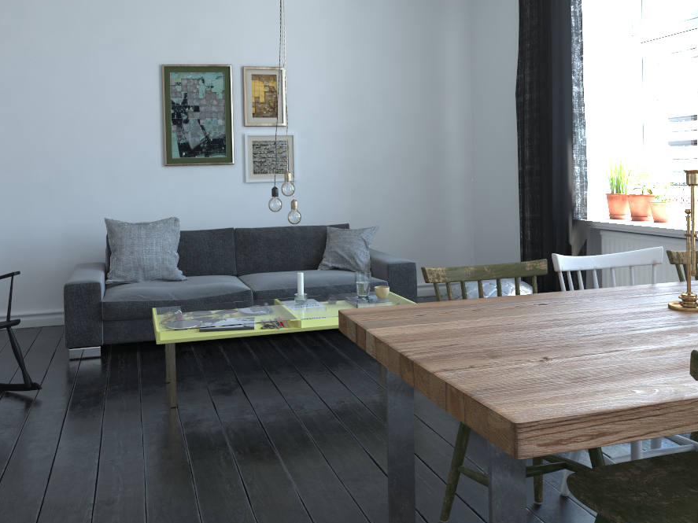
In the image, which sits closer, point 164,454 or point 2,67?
point 164,454

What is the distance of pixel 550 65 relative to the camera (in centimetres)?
482

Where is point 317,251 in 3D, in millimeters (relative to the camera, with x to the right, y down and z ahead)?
(-250, -84, 5510)

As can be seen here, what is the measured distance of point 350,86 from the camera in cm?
589

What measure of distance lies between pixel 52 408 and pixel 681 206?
3.99 metres

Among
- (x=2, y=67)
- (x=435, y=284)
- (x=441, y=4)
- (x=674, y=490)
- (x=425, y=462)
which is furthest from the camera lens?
(x=441, y=4)

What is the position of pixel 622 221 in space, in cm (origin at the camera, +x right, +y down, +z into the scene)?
(181, -27, 461)

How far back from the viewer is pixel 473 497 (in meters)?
2.51

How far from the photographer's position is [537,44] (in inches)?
194

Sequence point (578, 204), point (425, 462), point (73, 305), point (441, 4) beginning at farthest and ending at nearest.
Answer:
point (441, 4)
point (578, 204)
point (73, 305)
point (425, 462)

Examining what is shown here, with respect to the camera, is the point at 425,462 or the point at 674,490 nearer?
the point at 674,490

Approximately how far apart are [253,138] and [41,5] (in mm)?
1907

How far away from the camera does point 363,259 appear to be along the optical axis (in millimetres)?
5288

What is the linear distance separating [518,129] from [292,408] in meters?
2.99

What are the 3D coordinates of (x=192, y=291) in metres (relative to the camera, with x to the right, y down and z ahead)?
(-1.04, 0.20, 4.62)

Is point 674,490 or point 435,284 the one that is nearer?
point 674,490

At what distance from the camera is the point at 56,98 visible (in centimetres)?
519

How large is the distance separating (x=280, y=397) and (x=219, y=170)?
2.59 metres

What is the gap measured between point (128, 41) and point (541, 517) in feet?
14.9

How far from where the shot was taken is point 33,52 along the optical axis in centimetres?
510

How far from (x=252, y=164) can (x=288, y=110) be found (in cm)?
55

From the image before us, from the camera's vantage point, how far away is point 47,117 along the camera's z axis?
519 cm

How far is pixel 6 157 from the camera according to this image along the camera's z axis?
203 inches
